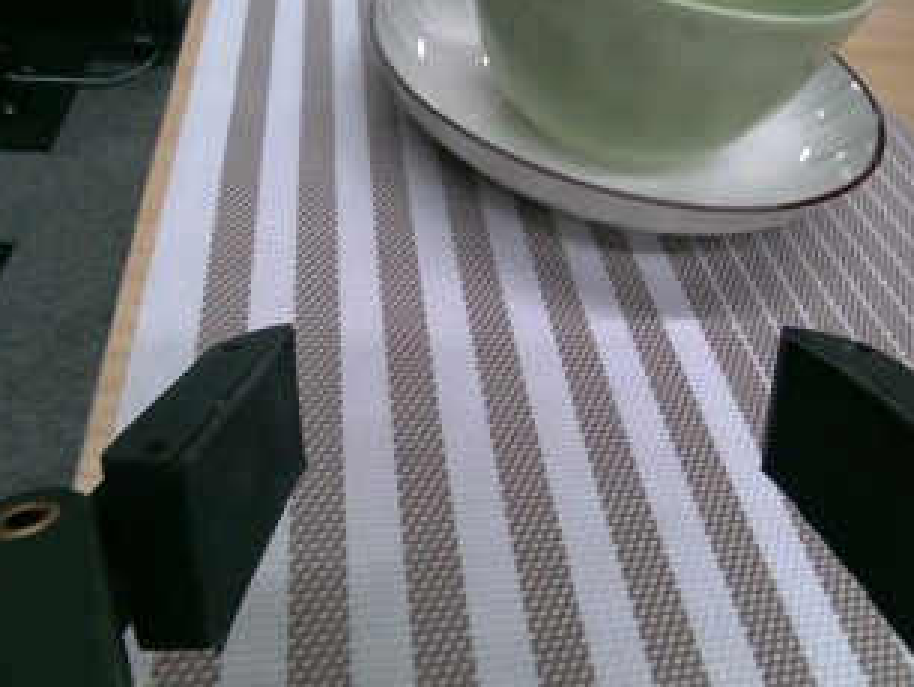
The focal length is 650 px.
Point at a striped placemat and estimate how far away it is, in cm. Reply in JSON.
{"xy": [542, 533], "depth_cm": 13.9}
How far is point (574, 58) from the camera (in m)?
0.17
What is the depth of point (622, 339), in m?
0.18
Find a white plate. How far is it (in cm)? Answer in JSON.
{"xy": [748, 186], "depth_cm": 22.2}
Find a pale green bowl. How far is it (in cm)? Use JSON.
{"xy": [652, 58], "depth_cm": 16.3}
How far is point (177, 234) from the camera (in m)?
0.18
